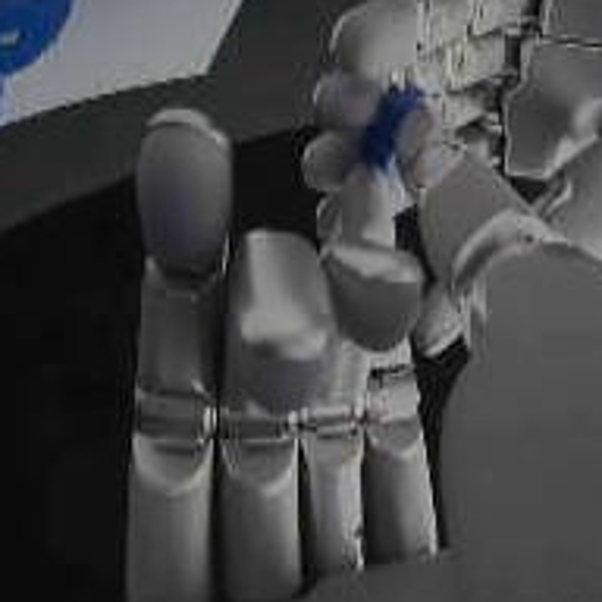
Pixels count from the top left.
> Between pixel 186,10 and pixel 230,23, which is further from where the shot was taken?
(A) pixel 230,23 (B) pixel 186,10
A
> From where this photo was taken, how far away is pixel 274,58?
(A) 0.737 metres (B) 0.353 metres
B
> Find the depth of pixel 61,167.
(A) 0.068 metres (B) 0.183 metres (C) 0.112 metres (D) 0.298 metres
D
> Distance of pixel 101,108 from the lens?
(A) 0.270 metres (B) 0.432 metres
A
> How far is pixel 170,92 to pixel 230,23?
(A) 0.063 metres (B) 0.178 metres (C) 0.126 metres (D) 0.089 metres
A
